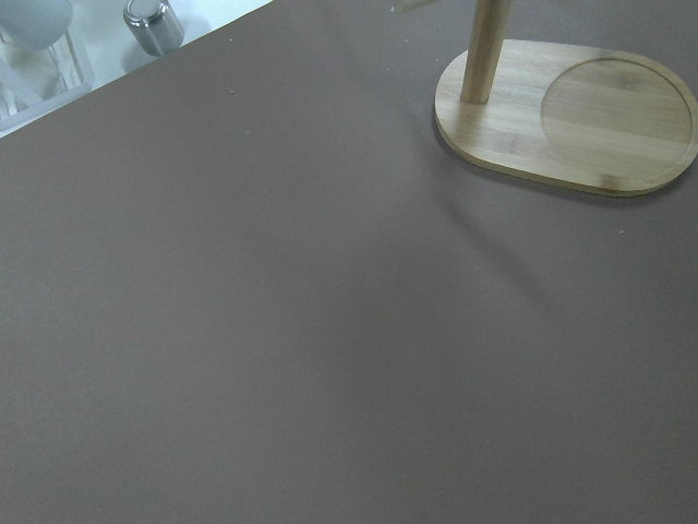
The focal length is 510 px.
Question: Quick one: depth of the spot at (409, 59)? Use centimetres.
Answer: 47.2 centimetres.

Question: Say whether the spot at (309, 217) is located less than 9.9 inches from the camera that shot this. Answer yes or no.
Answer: No.

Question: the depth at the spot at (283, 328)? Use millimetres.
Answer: 398 millimetres.

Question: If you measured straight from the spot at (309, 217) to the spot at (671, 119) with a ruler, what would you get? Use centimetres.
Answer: 31.1 centimetres.

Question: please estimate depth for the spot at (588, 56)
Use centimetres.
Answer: 44.7 centimetres.

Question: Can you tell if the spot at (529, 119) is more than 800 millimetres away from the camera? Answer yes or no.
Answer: No.

